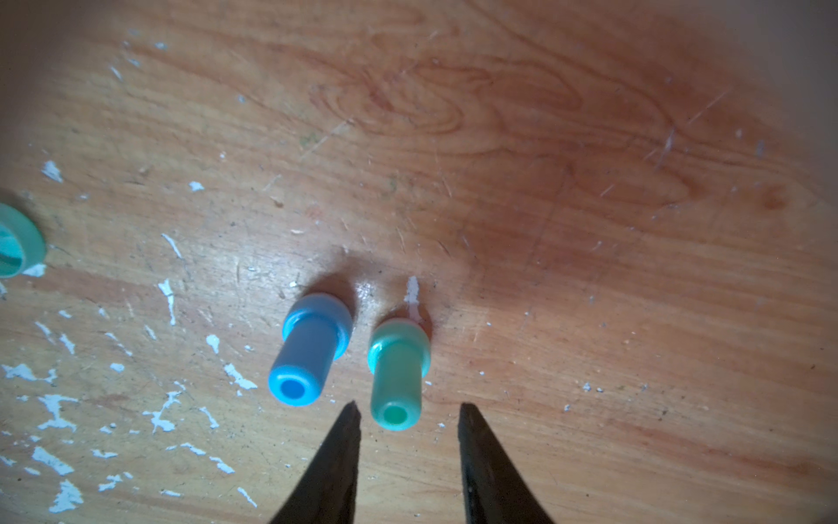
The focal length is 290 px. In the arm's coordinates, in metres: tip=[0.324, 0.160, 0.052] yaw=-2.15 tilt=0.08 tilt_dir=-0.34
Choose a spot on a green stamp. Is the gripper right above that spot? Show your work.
Green stamp: pixel (398, 376)
Where the gripper would land: (412, 414)
Offset right in the image ≈ -0.005 m
Offset up in the image ≈ 0.008 m
Image right, in the arm's axes = (cos(yaw), sin(yaw)) = (cos(-2.15), sin(-2.15)) = (-0.547, -0.837)
Image up, in the arm's axes = (-sin(yaw), cos(yaw)) = (0.837, -0.547)
Move = offset right * image right + offset up * image up = -0.005 * (-0.547, -0.837) + 0.008 * (0.837, -0.547) = (0.009, 0.000) m
New position = tip + move = (0.324, 0.160) + (0.009, 0.000) = (0.333, 0.160) m
Length of the move = sqrt(0.009^2 + 0.000^2) = 0.009 m
Lined up (within 0.02 m)? 0.009 < 0.02, so yes
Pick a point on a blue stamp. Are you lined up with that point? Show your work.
Blue stamp: pixel (313, 353)
Where the gripper would land: (412, 414)
Offset right in the image ≈ -0.033 m
Offset up in the image ≈ 0.019 m
Image right, in the arm's axes = (cos(yaw), sin(yaw)) = (cos(-2.15), sin(-2.15)) = (-0.547, -0.837)
Image up, in the arm's axes = (-sin(yaw), cos(yaw)) = (0.837, -0.547)
Move = offset right * image right + offset up * image up = -0.033 * (-0.547, -0.837) + 0.019 * (0.837, -0.547) = (0.034, 0.017) m
New position = tip + move = (0.324, 0.160) + (0.034, 0.017) = (0.358, 0.177) m
Length of the move = sqrt(0.034^2 + 0.017^2) = 0.038 m
Lined up (within 0.02 m)? 0.038 >= 0.02, so no
